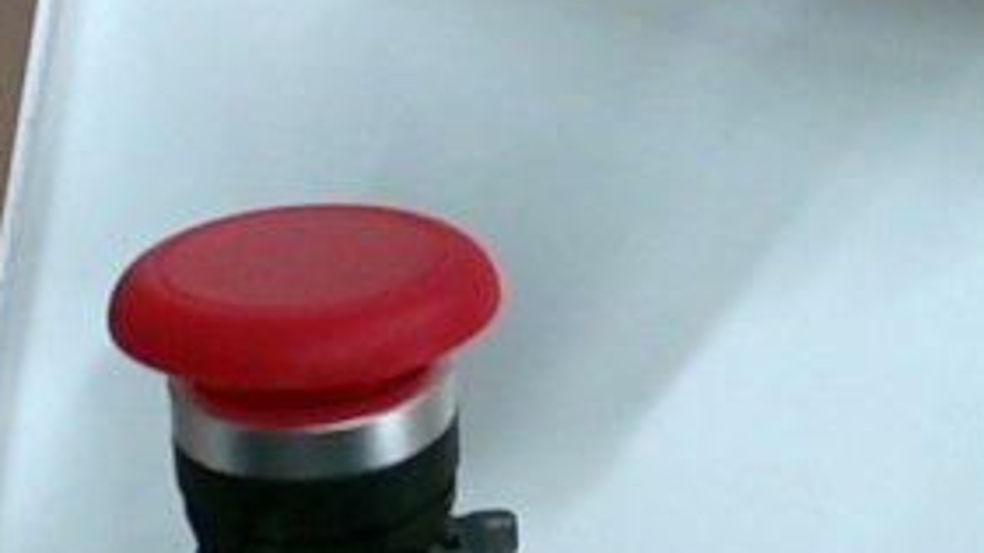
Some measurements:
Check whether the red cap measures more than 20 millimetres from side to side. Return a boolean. True
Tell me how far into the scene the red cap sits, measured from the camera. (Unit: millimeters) 125 millimetres
